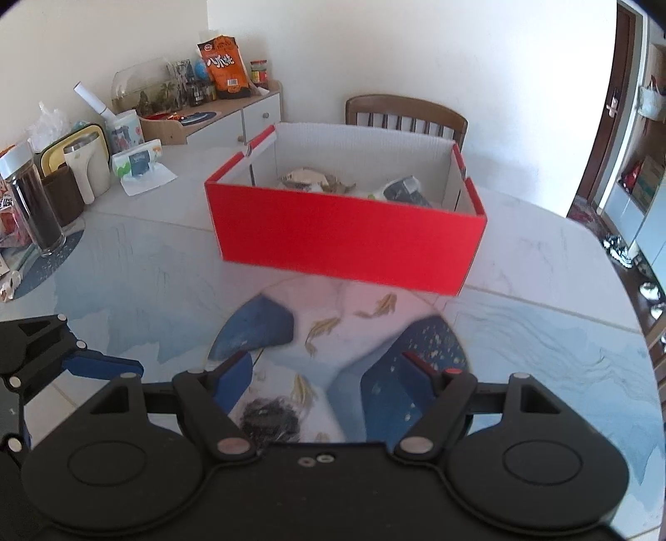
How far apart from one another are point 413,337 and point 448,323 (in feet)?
0.145

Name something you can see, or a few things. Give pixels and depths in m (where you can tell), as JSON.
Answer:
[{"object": "cream mug", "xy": [87, 165], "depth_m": 0.445}, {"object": "dark jar", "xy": [33, 203]}, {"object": "wooden chair", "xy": [406, 111], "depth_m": 0.986}, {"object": "tissue pack", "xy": [137, 162], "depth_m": 0.515}, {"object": "sideboard", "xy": [232, 111], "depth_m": 0.842}]

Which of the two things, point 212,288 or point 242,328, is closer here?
point 242,328

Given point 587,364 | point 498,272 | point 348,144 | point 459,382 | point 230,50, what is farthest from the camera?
point 230,50

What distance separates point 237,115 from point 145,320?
0.829m

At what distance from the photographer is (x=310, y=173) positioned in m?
0.423

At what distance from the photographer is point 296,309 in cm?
31.5

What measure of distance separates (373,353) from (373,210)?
0.425 ft

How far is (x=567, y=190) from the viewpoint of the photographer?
3.134 feet

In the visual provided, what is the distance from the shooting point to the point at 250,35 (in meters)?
0.936

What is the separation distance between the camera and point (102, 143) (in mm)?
494

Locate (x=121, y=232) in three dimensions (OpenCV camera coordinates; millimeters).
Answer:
(-333, -85, 419)

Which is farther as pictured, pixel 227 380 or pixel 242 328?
pixel 242 328

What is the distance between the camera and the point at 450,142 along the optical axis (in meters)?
0.388

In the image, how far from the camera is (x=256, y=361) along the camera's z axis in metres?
0.271

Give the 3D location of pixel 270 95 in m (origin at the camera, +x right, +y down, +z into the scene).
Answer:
(-0.214, -0.721, 1.013)

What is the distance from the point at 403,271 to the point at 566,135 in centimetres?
112.1

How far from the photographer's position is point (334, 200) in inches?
10.58
